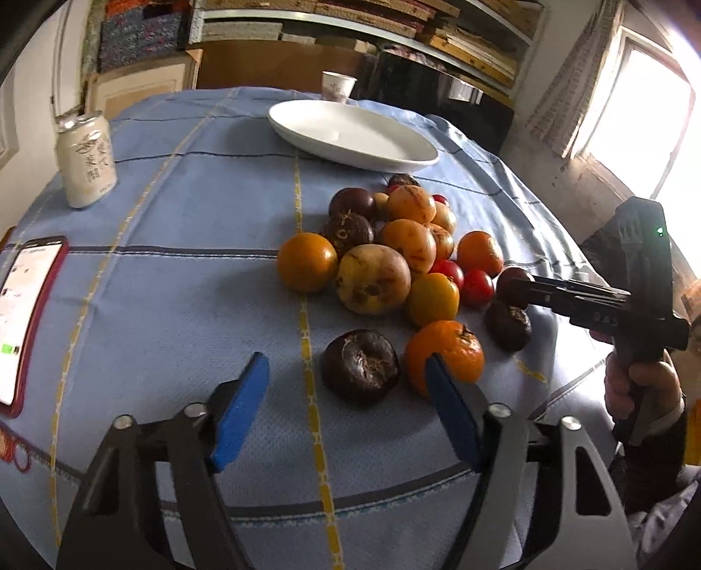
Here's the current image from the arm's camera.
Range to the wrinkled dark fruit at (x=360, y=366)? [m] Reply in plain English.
Somewhere near 0.126 meters.

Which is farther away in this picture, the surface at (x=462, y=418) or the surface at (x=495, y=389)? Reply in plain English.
The surface at (x=495, y=389), it's more distant.

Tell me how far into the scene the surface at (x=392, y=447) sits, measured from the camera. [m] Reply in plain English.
Roughly 0.115 meters from the viewpoint.

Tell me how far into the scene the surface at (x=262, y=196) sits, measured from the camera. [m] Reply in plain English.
Maybe 0.231 meters.

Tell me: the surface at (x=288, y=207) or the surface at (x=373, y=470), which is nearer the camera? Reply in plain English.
Going with the surface at (x=373, y=470).

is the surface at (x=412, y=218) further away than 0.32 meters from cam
no

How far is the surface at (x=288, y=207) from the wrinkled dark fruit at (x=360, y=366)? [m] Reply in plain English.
My estimate is 0.161 meters.

